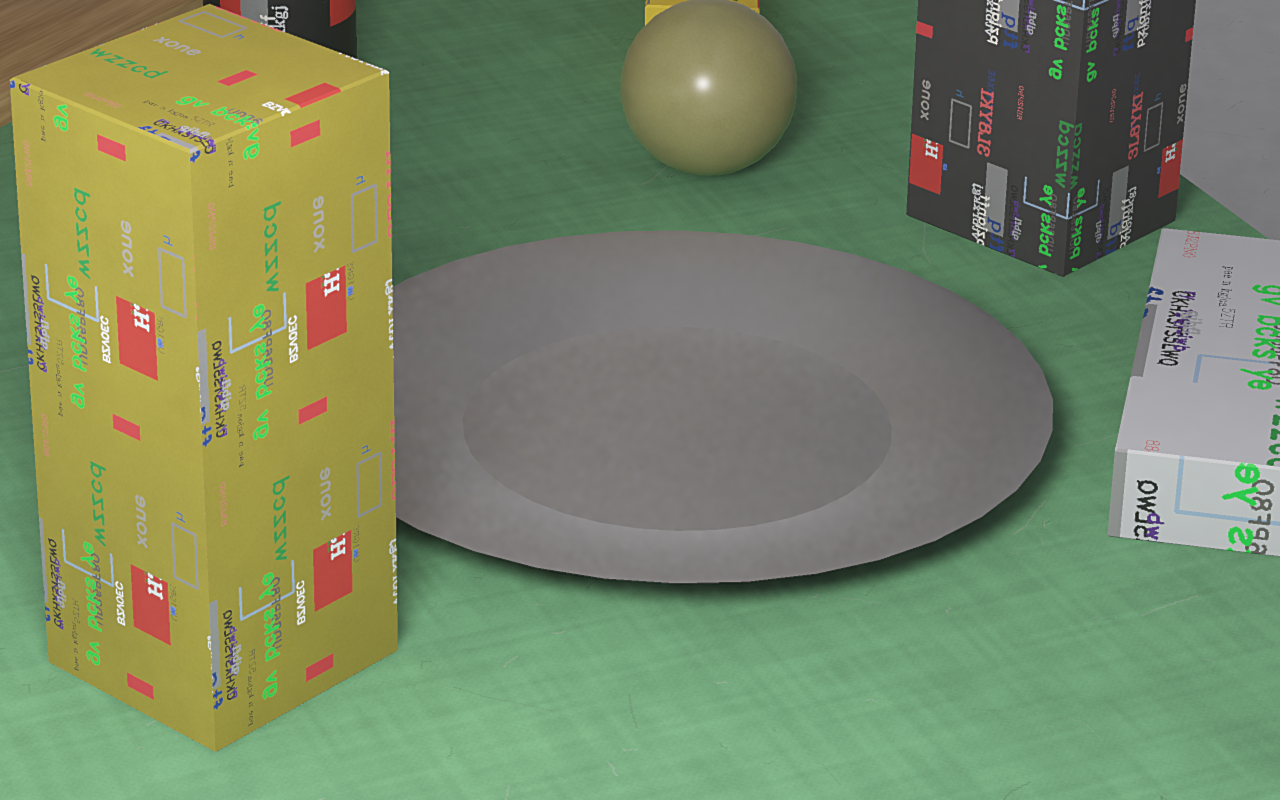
The real-world distance between the box seen at (211,366) and point (330,405) is approximately 5.3 centimeters.
The real-world distance between point (1245,674) and the ball seen at (708,87) is approximately 36.4 centimeters.
The real-world distance between point (52,723) and the plate seen at (701,407) is approximately 26.9 centimeters.
